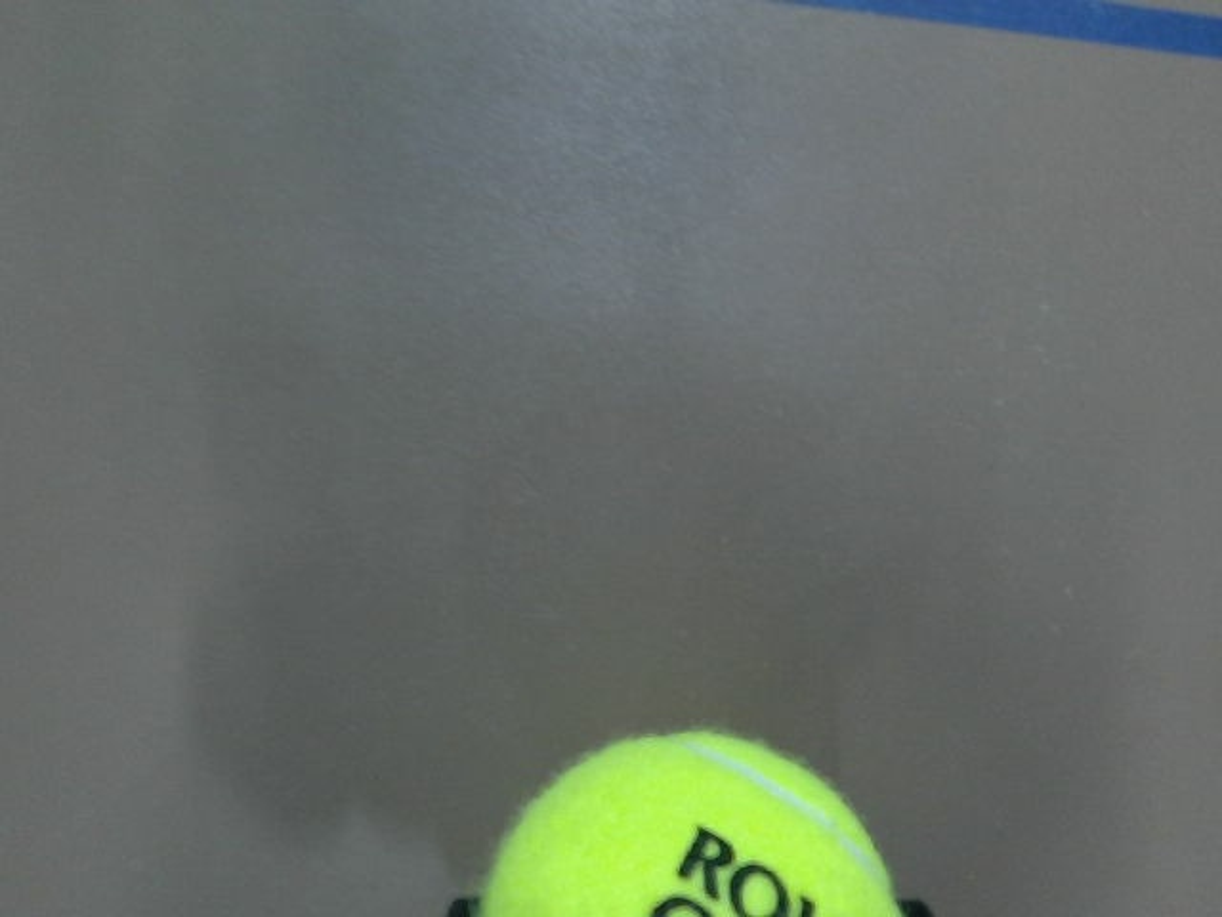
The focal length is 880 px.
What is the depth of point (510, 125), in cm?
18.8
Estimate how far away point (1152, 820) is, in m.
0.191
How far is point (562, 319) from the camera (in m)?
0.187
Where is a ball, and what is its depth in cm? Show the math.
Position in the image: (684, 822)
Endpoints: (516, 824), (860, 824)
Size in pixels = 860 - 516 = 344 px
Real size: about 5.2 cm
Depth = focal length * real size / size in pixels = 880 * 5.2 / 344 = 13.3 cm
